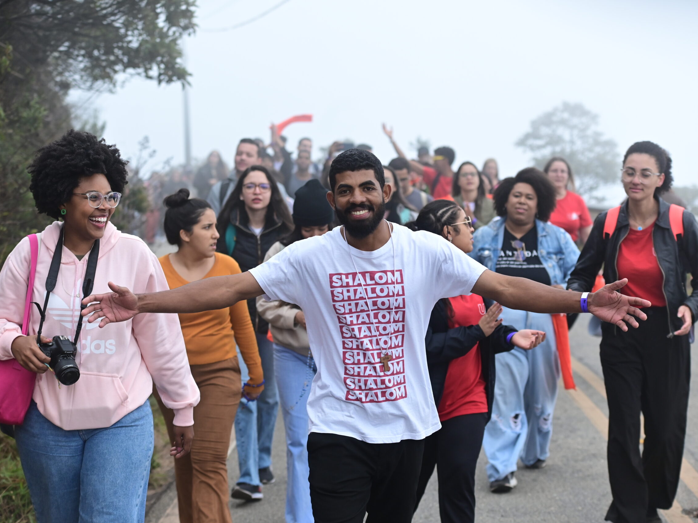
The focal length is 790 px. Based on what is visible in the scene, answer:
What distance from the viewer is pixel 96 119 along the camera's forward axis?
1224 centimetres

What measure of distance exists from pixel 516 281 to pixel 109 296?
162cm

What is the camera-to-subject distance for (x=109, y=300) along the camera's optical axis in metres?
3.02

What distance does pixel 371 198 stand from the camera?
3280mm

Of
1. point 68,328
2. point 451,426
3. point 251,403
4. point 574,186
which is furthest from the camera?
point 574,186

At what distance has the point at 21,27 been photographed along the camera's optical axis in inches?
324

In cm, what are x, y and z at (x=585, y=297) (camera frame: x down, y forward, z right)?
(14, 315, 95)

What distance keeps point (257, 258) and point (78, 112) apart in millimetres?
8400

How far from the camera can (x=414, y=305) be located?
330 cm

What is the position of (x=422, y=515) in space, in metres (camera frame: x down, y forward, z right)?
(1.68, 5.21, 0.49)

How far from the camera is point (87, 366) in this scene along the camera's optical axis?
320cm

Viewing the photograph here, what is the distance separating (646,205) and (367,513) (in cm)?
268

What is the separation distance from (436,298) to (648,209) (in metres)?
2.15

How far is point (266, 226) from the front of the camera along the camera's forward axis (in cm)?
628

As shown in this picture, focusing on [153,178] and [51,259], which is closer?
[51,259]

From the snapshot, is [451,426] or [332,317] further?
[451,426]

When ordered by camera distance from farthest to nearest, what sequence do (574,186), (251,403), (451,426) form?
(574,186) > (251,403) > (451,426)

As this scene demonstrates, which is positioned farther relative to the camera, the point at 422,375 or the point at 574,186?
the point at 574,186

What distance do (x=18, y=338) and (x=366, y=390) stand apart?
4.52 feet

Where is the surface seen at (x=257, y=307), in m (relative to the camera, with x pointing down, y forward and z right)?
(0.30, 5.16, -0.60)

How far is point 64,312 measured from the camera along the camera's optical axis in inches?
126

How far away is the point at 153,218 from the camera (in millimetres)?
13593

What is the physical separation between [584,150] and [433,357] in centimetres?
4651
